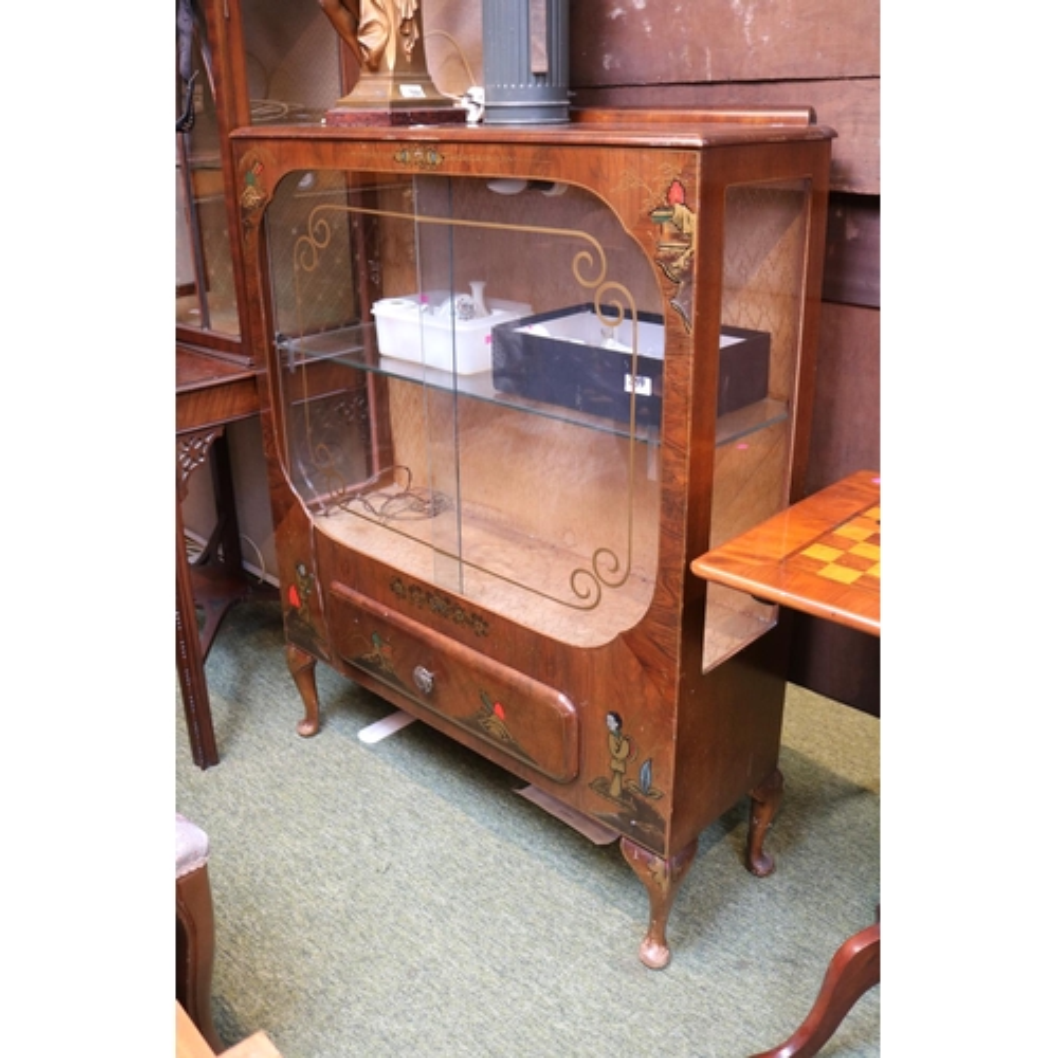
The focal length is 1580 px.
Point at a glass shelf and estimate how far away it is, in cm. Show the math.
Position in the image: (481, 384)
Edge pixels: (278, 345), (786, 417)
Size in pixels = √((786 - 278)² + (417 - 345)²) = 513 px
True size ≈ 88.5 cm
Depth = focal length · true size / size in pixels = 1580 · 88.5 / 513 = 272.6 cm
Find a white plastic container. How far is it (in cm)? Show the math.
Position in the image: (441, 331)
Edge pixels: (377, 329), (530, 314)
Size in pixels = √((530 - 377)² + (329 - 314)²) = 154 px
True size ≈ 24.9 cm
Depth = focal length · true size / size in pixels = 1580 · 24.9 / 154 = 255.5 cm
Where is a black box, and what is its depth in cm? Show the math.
Position in the image: (608, 371)
Edge pixels: (494, 356), (767, 373)
Size in pixels = √((767 - 494)² + (373 - 356)²) = 274 px
True size ≈ 40.2 cm
Depth = focal length · true size / size in pixels = 1580 · 40.2 / 274 = 231.8 cm
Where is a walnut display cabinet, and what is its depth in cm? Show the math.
Position in the image: (544, 441)
Edge pixels: (481, 130), (652, 961)
Size in pixels = √((652 - 481)² + (961 - 130)²) = 848 px
True size ≈ 128.8 cm
Depth = focal length · true size / size in pixels = 1580 · 128.8 / 848 = 240.0 cm
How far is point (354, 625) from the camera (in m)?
2.761
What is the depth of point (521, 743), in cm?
249.5
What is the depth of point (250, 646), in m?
3.358
